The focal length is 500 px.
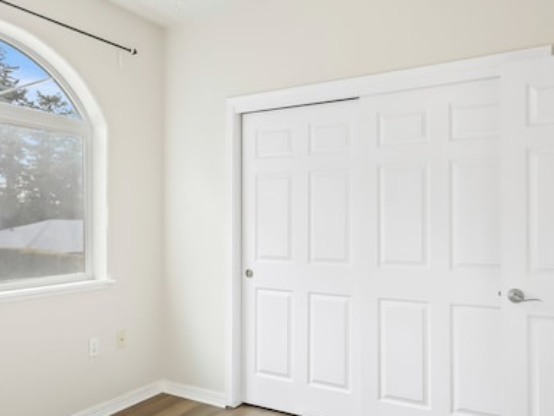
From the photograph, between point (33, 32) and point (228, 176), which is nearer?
point (33, 32)

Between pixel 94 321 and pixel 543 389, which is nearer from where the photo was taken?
pixel 543 389

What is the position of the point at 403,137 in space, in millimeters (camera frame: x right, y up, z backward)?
(735, 410, -3005)

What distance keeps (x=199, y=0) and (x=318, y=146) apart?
50.1 inches

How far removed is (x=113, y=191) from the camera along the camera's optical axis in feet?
11.2

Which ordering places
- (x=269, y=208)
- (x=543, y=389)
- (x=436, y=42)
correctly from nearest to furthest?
(x=543, y=389) < (x=436, y=42) < (x=269, y=208)

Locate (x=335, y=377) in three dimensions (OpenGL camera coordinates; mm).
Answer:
(368, -1083, -3224)

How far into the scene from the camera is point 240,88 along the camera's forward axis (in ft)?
11.6

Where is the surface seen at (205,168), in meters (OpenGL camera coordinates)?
(-0.53, 0.29, -3.64)

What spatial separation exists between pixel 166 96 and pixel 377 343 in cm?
235

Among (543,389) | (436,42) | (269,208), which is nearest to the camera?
(543,389)

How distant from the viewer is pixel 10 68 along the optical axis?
2890 millimetres

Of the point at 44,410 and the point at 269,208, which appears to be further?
the point at 269,208

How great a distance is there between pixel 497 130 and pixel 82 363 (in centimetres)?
282

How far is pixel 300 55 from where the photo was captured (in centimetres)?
332

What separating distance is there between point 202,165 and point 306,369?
1595mm

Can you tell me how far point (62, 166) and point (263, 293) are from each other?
62.6 inches

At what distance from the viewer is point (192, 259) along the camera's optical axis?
3692 millimetres

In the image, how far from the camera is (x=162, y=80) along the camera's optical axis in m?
3.83

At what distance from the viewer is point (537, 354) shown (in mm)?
2482

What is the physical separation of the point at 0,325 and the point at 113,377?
96 cm

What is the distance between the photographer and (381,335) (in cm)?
306

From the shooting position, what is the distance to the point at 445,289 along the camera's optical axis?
113 inches
